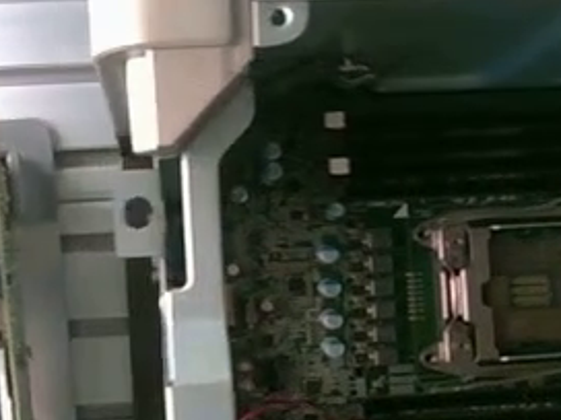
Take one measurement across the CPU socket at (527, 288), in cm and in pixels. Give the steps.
True size ≈ 7.4 cm
Opposite edges: (523, 209), (532, 373)
Size in the image = √((532 − 523)² + (373 − 209)²) = 164 px
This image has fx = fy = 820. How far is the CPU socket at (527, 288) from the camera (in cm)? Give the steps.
Distance = focal length × true size / size in the image = 820 × 7.4 / 164 = 37.0 cm
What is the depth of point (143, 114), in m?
0.22
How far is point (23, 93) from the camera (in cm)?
38.1
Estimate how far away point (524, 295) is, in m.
0.36
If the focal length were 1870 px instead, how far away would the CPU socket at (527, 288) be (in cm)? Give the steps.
Distance = focal length × true size / size in the image = 1870 × 7.4 / 164 = 84.4 cm
